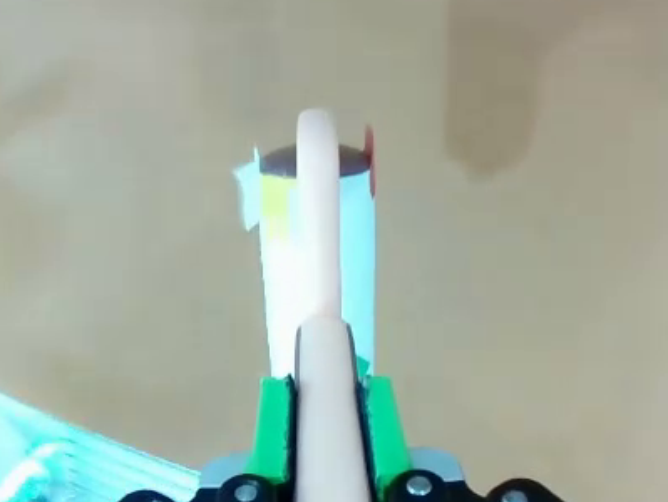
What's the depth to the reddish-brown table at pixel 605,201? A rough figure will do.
349 mm

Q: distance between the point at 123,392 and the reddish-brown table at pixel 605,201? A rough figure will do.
442 mm

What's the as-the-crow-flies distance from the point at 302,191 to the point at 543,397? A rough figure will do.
305 mm

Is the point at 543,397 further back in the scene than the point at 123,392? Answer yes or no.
No

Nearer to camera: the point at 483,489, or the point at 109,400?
The point at 483,489

